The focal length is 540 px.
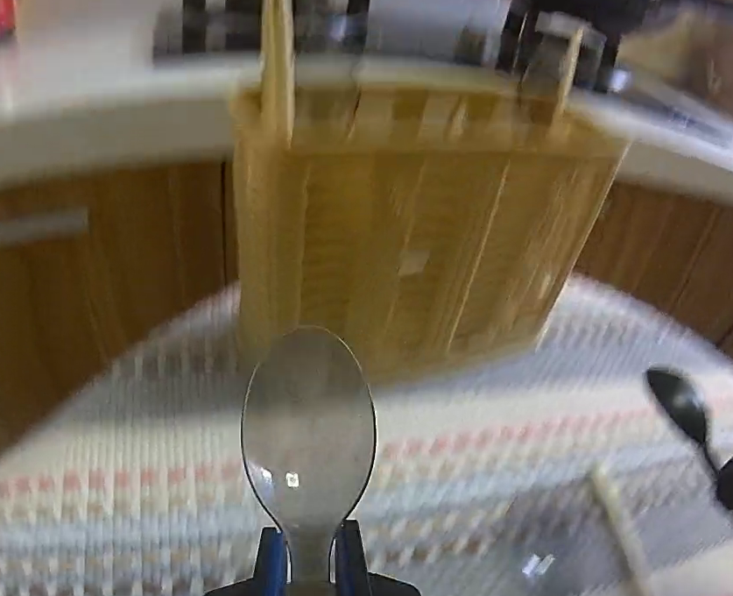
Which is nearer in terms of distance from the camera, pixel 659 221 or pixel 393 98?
pixel 393 98

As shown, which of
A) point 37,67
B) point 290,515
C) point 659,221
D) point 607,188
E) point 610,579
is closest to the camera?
point 290,515

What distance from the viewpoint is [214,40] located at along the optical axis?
46.5 centimetres

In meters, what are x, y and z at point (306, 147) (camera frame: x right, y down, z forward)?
(-0.020, -0.053, 0.184)

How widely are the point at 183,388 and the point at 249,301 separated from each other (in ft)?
0.20

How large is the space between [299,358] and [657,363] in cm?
30.5

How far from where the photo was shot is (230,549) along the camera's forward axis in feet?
0.68

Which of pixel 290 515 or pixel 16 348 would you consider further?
pixel 16 348

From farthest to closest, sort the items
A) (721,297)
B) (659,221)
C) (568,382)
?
(721,297) > (659,221) > (568,382)

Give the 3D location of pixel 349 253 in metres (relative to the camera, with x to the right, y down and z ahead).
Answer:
(-0.007, -0.019, 0.225)

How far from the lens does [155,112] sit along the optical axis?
32.7 cm

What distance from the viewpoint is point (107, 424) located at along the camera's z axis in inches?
9.66

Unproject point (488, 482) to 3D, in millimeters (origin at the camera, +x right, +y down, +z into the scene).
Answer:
(62, 89, 253)

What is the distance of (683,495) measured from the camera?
26.2cm

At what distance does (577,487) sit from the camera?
257mm

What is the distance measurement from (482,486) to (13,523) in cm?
22.9

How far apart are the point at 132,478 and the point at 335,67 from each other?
1.126ft

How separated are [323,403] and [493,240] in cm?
14.0

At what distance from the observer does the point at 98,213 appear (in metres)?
0.37

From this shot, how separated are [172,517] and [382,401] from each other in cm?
12.4

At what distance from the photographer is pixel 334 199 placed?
0.667 feet

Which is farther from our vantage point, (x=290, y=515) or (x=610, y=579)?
(x=610, y=579)

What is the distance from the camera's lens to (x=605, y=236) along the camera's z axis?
0.56 m
